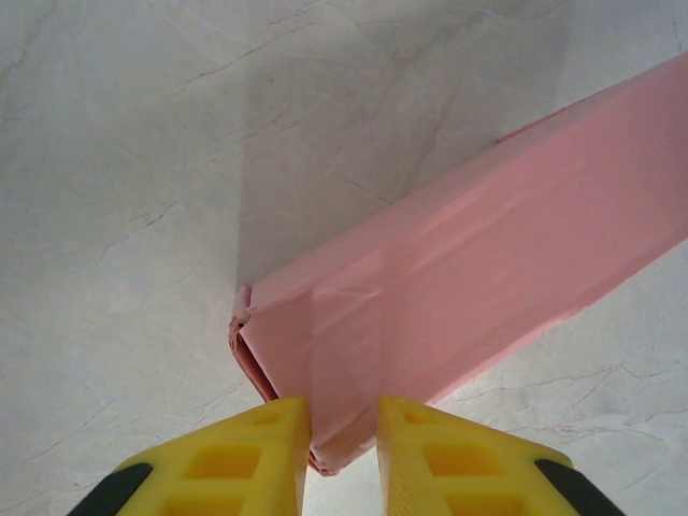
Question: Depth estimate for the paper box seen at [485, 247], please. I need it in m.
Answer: 0.100 meters

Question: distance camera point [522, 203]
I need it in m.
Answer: 0.102 meters

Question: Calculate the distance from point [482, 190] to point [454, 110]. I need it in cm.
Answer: 12.7 centimeters

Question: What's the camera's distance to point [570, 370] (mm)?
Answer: 231 millimeters

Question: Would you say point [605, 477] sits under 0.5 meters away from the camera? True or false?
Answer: True

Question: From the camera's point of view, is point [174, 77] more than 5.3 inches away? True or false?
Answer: True

